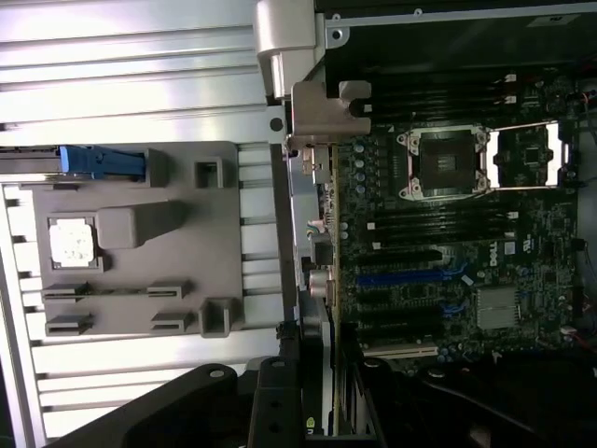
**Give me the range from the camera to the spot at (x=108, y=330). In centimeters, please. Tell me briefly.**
Relative to the camera, the spot at (x=108, y=330) sits at a depth of 40.6 centimeters.

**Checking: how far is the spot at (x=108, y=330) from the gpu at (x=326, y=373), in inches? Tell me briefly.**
The estimated distance from the gpu at (x=326, y=373) to the spot at (x=108, y=330) is 14.0 inches.

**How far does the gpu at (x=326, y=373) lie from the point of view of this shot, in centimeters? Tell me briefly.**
The z-distance from the camera to the gpu at (x=326, y=373) is 13.4 centimeters.

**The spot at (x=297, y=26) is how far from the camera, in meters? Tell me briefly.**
The spot at (x=297, y=26) has a depth from the camera of 0.218 meters.

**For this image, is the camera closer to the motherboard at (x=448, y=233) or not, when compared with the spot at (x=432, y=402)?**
nope

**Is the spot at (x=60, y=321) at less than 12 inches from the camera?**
nope

